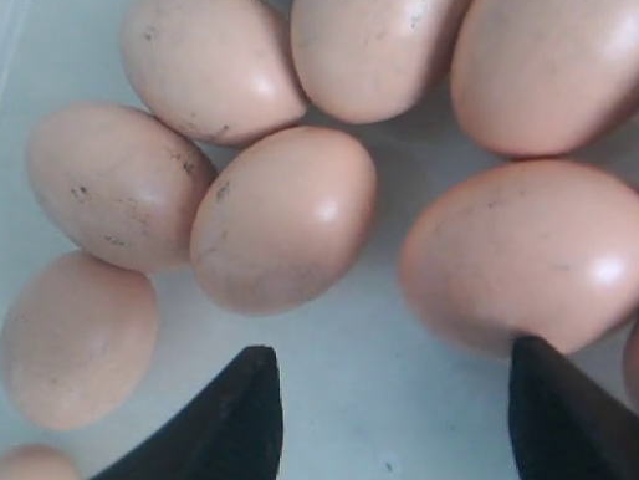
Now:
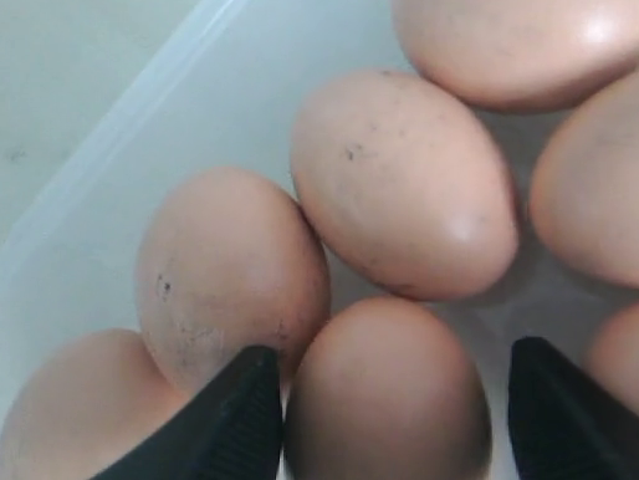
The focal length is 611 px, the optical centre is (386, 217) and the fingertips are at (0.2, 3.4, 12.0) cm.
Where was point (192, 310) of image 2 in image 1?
[109, 207]
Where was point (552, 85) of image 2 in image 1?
out of view
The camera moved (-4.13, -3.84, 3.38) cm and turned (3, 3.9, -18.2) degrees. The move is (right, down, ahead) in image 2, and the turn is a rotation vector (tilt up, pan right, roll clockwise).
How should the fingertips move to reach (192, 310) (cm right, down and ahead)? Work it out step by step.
In image 1: (109, 207)
Lens distortion: small
With the camera's turn undone = (109, 207) rotated by (-3, -3.9, 18.2) degrees = (72, 143)
Shift in y = 143 - 310 = -167 px
Pixels from centre = 143 - 217 = -74 px
Depth = (focal length * move down - pixels from centre * move ahead) / shift = (611 * (-3.84) - (-74) * 3.38) / (-167) = (-2346.24 - (-250.12)) / (-167) = -2096.12 / (-167) = 12.6 cm
Right of the camera = (x - centre x) * depth / focal length = (192 - 386) * 12.6 / 611 = -4.0 cm
Down from the camera = (y - centre y) * depth / focal length = (310 - 217) * 12.6 / 611 = 1.9 cm
From the fingertips = (right, down, depth) - fingertips = (-4.0, 1.9, 12.6) - (0.2, 3.4, 12.0) = (-4.2, -1.5, 0.6) cm
Between the fingers? maybe
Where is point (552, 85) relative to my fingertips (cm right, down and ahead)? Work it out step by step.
In image 1: out of view, so can't triangulate
Estimated depth: about 12.1 cm
Right of the camera = (x - centre x) * depth / focal length = (552 - 386) * 12.1 / 611 = 3.3 cm
Down from the camera = (y - centre y) * depth / focal length = (85 - 217) * 12.1 / 611 = -2.6 cm
From the fingertips = (right, down, depth) - fingertips = (3.3, -2.6, 12.1) - (0.2, 3.4, 12.0) = (3.1, -6.0, 0.1) cm
Between the fingers? no
